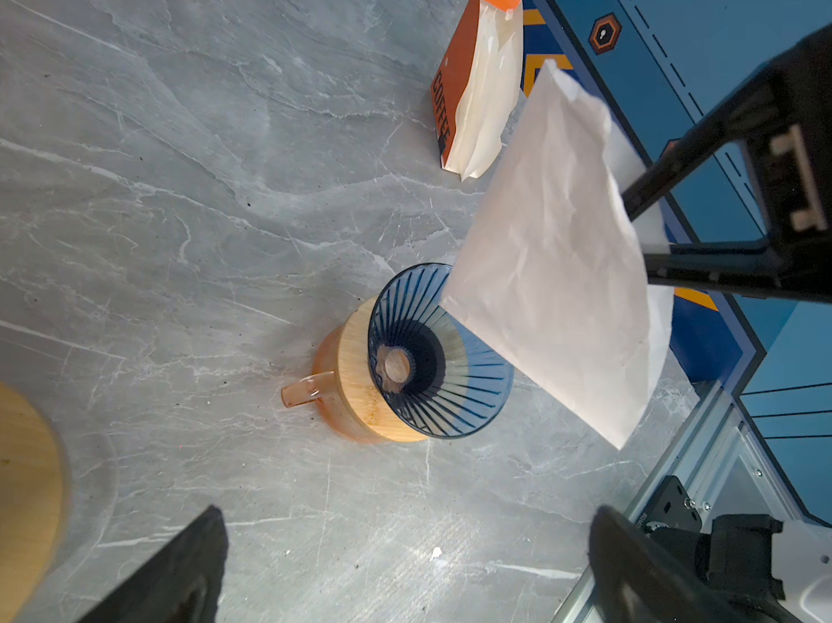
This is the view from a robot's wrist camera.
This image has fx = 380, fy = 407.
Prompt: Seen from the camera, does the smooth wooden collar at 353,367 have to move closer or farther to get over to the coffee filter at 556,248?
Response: closer

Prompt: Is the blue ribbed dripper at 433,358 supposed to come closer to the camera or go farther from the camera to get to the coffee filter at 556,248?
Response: closer

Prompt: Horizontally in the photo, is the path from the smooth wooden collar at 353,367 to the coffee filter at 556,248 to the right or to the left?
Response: right

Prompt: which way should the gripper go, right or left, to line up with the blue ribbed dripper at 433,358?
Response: right

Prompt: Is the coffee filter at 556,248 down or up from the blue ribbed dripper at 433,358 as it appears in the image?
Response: up

